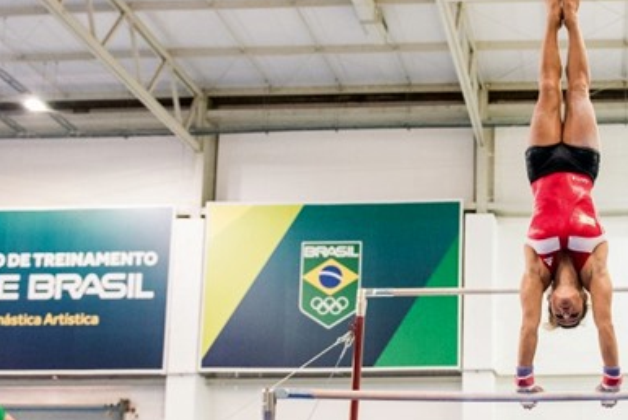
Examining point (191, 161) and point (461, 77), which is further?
point (191, 161)

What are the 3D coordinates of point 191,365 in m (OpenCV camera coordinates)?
(-2.28, 2.88, 22.18)

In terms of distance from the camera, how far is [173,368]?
875 inches

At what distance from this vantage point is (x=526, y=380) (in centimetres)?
777

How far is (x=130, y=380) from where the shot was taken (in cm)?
2282

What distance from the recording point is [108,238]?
22.7 meters

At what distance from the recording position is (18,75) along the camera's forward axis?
23057mm

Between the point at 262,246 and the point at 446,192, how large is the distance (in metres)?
3.69

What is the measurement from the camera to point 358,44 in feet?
70.6

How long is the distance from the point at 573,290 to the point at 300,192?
15.9m

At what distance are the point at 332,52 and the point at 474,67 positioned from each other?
8.33 feet

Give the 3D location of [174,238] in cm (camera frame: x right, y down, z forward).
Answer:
(-265, 54, 2284)

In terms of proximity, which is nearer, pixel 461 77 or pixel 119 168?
pixel 461 77

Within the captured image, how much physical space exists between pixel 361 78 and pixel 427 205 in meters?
2.88

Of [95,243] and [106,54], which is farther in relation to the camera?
[95,243]

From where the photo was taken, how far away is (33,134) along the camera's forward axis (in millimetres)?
24287

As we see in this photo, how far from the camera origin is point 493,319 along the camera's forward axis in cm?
2194

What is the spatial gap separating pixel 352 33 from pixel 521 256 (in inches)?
203

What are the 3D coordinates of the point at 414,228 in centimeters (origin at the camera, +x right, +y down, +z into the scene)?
(183, 34, 2207)

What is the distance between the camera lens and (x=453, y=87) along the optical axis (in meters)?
23.1

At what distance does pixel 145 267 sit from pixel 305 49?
5040mm
